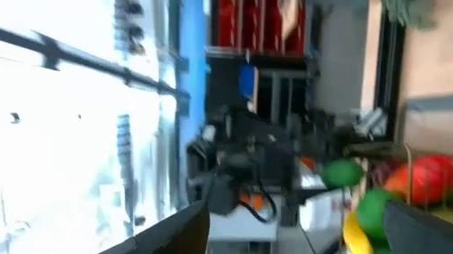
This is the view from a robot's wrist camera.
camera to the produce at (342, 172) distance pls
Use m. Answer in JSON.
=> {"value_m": 0.483}
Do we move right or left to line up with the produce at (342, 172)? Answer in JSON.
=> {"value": "right"}
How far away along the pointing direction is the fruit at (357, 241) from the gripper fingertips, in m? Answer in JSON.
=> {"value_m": 0.240}
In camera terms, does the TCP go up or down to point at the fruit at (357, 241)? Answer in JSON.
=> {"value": "down"}
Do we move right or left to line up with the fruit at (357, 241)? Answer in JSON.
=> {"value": "right"}
